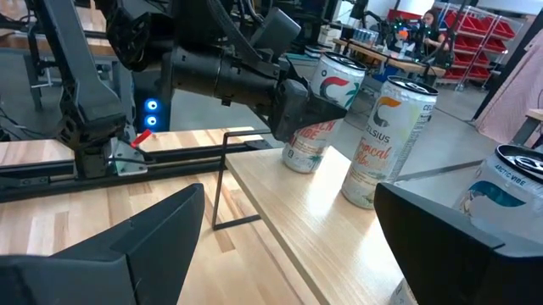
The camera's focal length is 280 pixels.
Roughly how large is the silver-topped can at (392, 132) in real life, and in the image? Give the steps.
Actual span ≈ 15.6 cm
Opposite edges: (359, 206), (415, 82)
Span in pixels = sqrt((415 - 359)^2 + (206 - 82)^2) = 136 px
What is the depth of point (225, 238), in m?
0.449
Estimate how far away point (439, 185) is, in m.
2.427
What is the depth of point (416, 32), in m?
2.998
